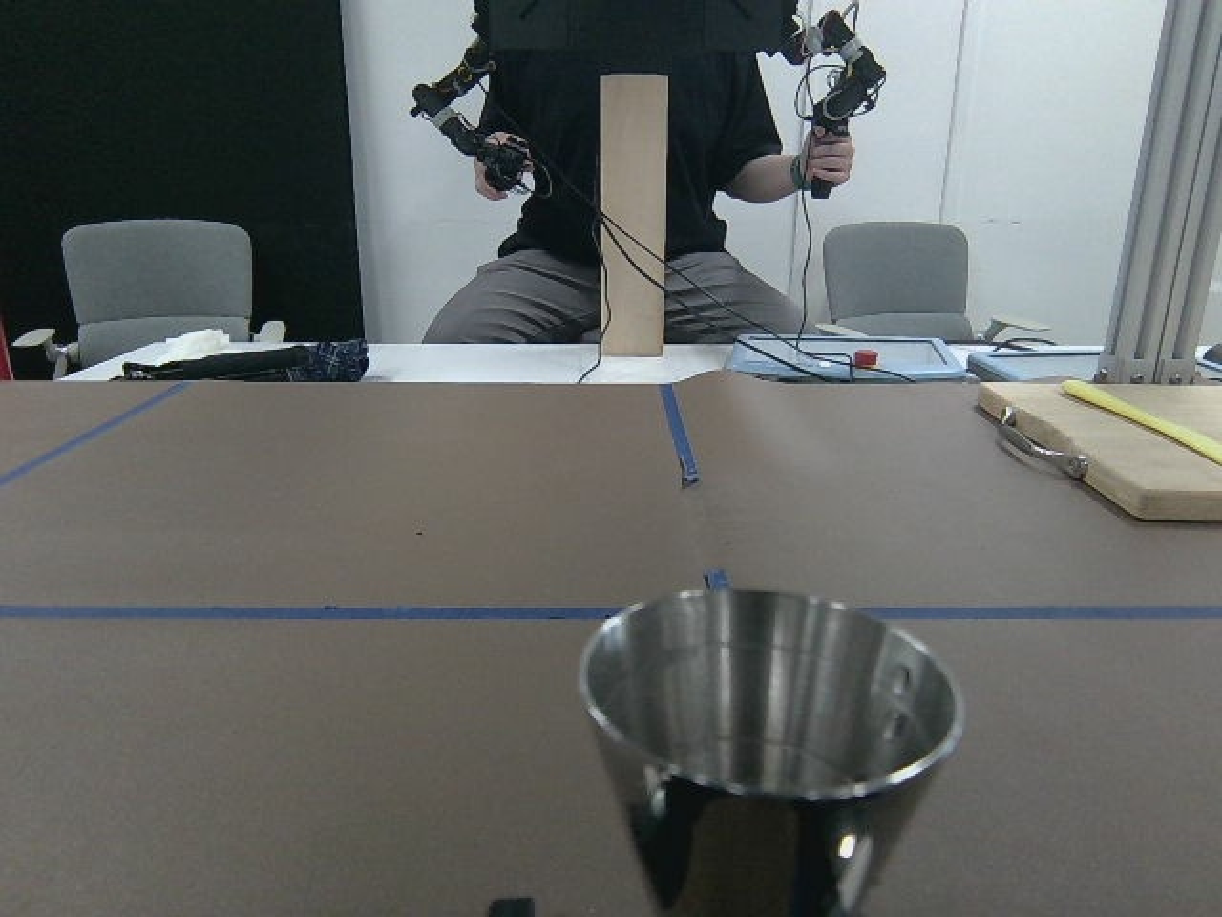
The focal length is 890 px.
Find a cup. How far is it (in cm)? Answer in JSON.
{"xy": [774, 734], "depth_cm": 13.6}
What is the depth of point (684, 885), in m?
0.111
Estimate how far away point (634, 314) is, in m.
1.326
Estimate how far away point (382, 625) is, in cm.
36.1
